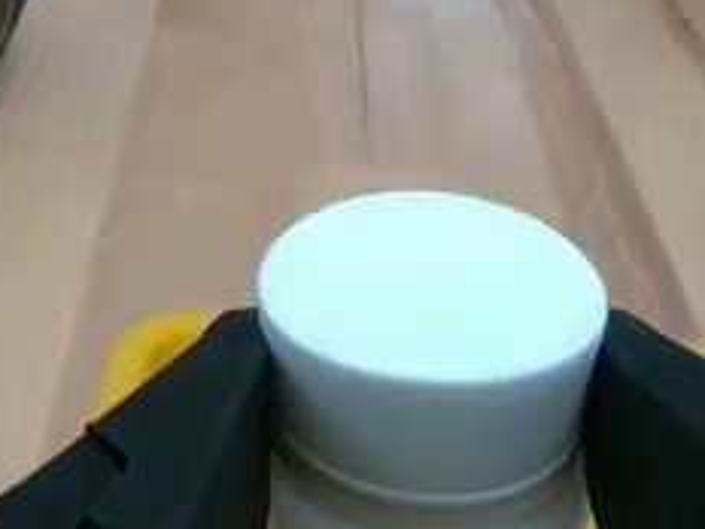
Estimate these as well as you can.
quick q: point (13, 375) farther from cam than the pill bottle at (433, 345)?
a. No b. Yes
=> b
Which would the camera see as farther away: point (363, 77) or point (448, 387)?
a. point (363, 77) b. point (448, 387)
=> a
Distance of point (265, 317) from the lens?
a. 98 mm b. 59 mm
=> a
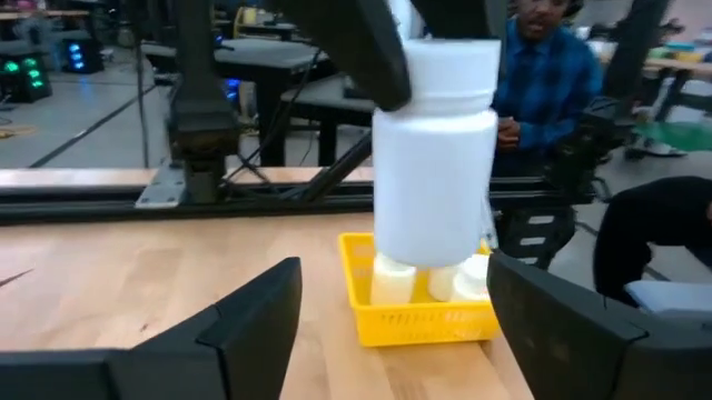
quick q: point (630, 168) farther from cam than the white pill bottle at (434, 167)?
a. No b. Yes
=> b
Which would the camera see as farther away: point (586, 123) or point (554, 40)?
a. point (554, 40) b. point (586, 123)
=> a
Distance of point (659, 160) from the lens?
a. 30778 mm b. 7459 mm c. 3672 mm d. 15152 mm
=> c
